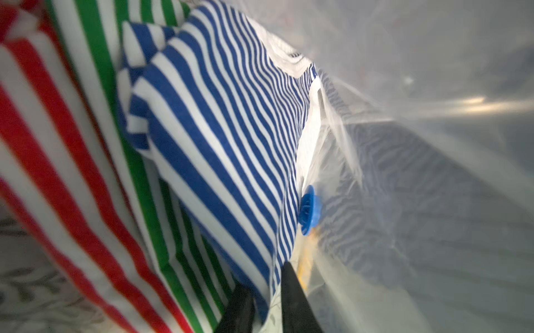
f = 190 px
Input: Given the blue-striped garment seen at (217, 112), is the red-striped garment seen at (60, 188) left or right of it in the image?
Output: left
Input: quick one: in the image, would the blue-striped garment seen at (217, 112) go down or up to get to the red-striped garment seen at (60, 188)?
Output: down
